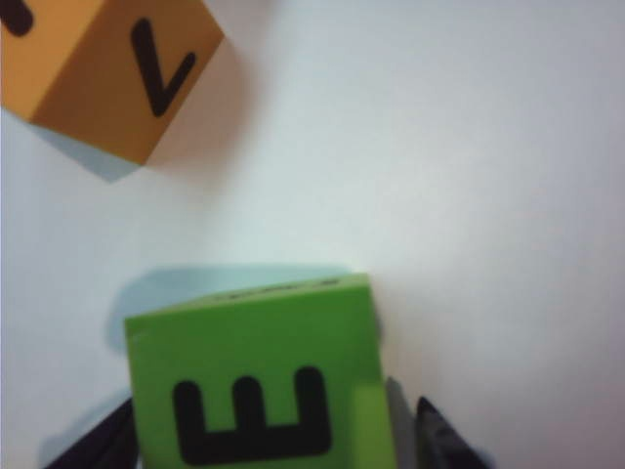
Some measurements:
**Question:** In this photo, which way should my eyes move to go from the yellow-orange cube near (101, 72) to the green block near (259, 378), right or left?
**Answer:** Right

**Question:** Would tapping the yellow-orange cube near (101, 72) from the left move it closer to the middle of the image?
**Answer:** Yes

**Question:** If fog creeps into the image from the bottom edge, which of the yellow-orange cube near (101, 72) or the green block near (259, 378) is swallowed first?
**Answer:** The green block

